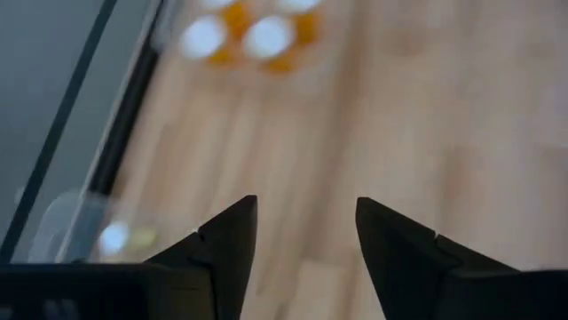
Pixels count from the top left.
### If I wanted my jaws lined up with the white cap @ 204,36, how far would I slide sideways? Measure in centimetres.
left: 9.5

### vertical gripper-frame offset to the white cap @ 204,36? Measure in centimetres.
up: 7.7

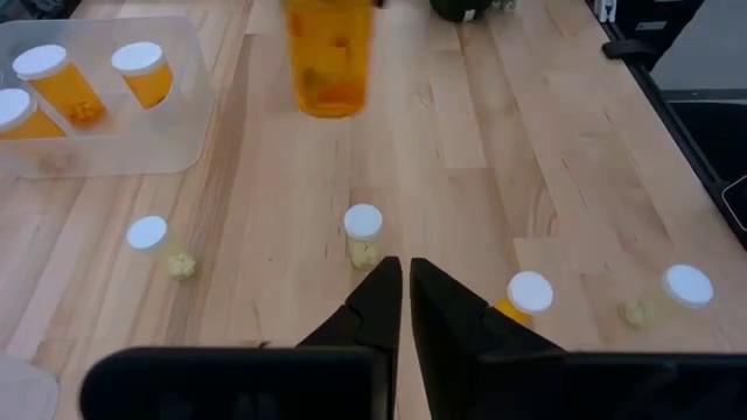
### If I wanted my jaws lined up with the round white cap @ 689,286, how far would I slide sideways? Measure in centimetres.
right: 18.8

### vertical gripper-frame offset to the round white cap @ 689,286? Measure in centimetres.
down: 6.9

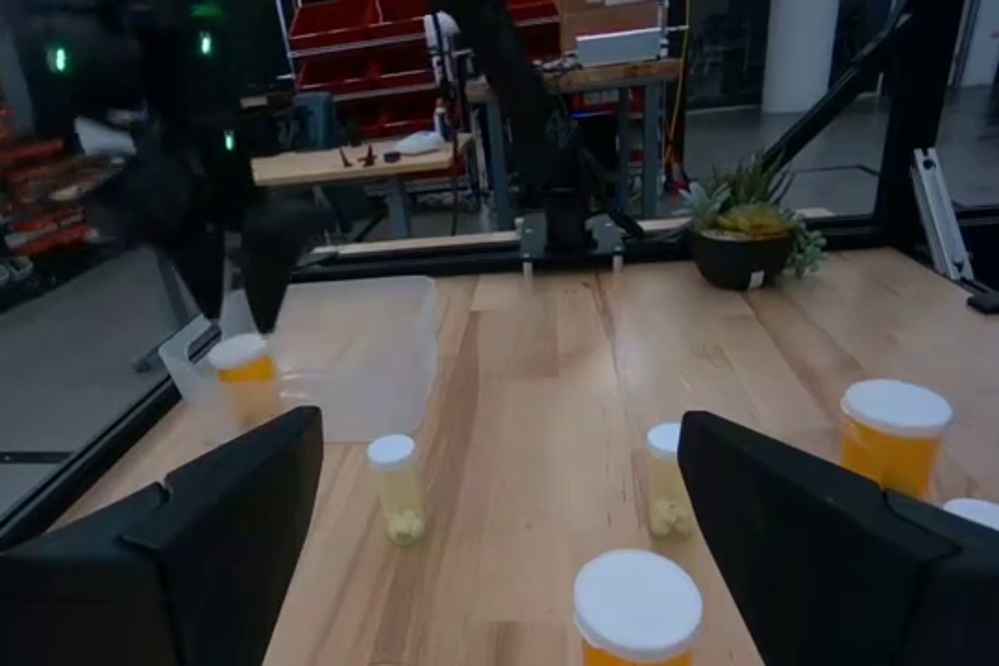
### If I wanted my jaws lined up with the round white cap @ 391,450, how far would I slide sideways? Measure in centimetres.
left: 4.8

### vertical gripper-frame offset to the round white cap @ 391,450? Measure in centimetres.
down: 11.4

